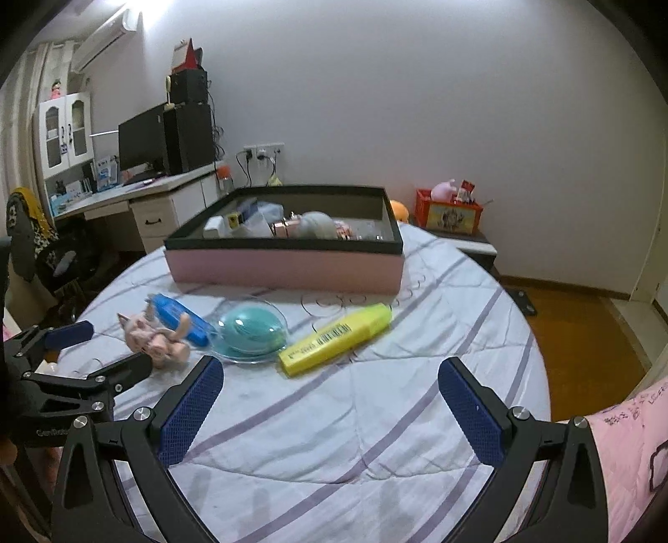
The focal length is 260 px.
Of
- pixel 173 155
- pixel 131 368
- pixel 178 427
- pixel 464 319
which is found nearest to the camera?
pixel 178 427

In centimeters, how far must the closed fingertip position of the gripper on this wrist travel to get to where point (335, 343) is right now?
6.8

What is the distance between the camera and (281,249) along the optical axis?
0.832 feet

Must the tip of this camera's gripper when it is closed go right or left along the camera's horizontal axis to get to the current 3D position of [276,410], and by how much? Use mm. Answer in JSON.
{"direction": "left", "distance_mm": 37}

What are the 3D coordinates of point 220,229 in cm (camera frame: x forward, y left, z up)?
(33.8, 15.4, 8.2)

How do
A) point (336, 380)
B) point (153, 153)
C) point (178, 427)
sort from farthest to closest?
point (153, 153), point (336, 380), point (178, 427)

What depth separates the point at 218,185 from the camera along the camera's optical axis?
1281mm

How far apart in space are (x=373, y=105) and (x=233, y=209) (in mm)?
1075

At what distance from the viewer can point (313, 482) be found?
117 mm

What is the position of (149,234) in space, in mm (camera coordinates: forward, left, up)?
(1041, 893, 258)

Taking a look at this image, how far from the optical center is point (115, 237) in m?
1.809

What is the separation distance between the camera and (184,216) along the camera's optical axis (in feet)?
3.433

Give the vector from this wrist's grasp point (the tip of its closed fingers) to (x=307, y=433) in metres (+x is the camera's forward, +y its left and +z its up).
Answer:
(0.016, 0.015, -0.057)

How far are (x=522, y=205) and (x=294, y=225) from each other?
5.173ft

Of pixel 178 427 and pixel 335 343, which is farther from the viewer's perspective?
pixel 335 343

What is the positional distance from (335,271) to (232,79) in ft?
4.872

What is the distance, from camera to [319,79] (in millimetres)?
1010

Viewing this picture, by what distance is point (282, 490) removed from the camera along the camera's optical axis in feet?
0.366

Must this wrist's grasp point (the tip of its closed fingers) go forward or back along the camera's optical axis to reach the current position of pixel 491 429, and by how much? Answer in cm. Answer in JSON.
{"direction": "back", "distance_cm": 6.9}

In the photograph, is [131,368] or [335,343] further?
[335,343]

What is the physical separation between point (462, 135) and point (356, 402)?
4.724ft

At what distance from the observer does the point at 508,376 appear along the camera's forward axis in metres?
0.165

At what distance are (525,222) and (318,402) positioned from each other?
1731 mm

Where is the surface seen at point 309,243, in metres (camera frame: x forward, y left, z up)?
(0.247, 0.019, 0.041)

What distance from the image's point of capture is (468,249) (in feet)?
3.434

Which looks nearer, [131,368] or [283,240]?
[131,368]

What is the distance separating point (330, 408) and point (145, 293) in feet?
0.880
